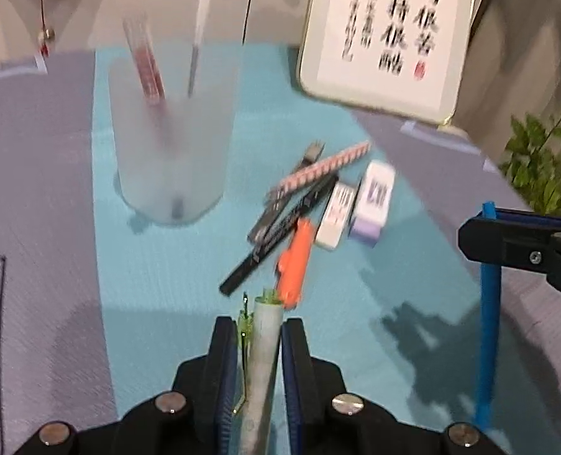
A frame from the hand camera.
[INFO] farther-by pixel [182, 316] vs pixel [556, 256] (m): 0.09
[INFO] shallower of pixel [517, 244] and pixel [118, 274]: pixel [517, 244]
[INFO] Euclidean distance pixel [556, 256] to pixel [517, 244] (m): 0.02
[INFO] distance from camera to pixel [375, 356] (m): 0.20
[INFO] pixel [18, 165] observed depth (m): 0.25
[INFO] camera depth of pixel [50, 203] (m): 0.23
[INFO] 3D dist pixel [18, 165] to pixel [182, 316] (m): 0.19
